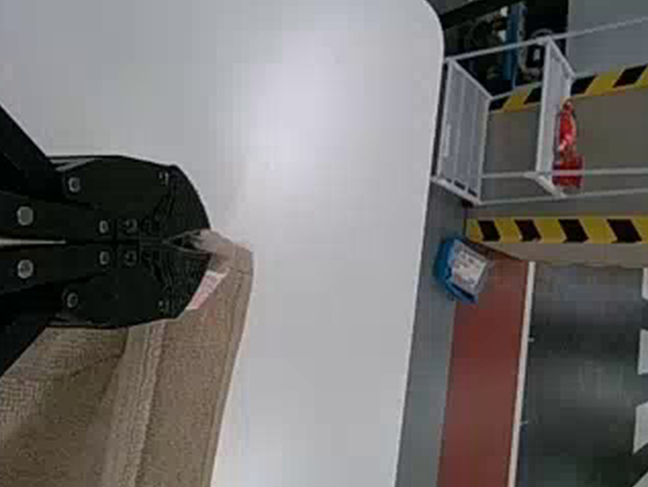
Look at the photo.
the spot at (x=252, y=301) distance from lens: 33.4 centimetres.
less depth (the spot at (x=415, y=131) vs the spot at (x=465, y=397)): The spot at (x=415, y=131).
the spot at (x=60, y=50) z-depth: 26.3 centimetres.
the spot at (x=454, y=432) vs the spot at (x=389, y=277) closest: The spot at (x=389, y=277).
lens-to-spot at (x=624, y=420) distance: 462.3 centimetres.
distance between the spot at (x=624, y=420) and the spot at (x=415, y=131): 565.4 centimetres.
